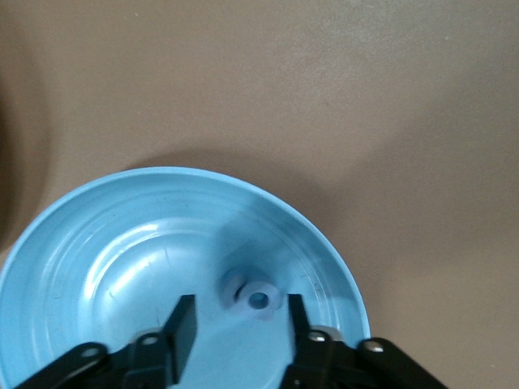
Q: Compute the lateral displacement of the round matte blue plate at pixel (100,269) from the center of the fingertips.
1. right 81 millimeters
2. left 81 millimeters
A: 2
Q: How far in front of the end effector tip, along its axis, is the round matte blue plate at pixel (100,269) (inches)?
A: 0.7 inches
